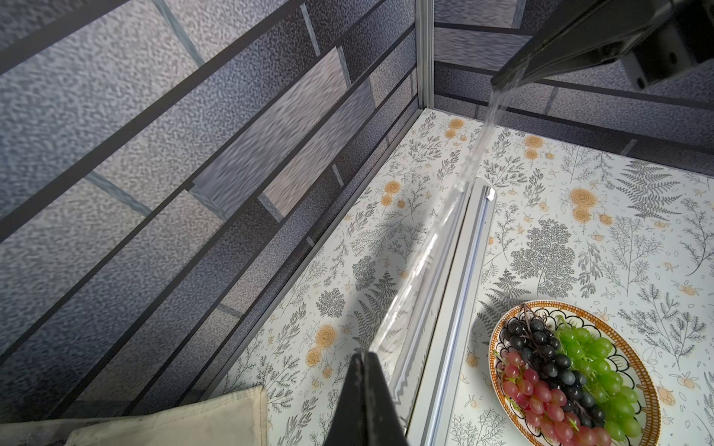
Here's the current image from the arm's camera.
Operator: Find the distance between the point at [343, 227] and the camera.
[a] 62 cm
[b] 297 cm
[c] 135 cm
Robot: a
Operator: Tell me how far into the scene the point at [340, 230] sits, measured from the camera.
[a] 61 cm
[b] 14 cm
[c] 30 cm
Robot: a
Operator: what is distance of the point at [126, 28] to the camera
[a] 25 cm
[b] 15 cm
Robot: a
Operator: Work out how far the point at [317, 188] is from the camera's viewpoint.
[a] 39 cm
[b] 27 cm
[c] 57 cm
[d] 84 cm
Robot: c
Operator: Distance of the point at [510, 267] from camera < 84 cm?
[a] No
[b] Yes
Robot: b
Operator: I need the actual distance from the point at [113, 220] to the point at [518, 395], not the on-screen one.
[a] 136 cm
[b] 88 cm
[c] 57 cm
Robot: c
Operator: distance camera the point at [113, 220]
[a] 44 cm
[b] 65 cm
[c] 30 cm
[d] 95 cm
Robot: c
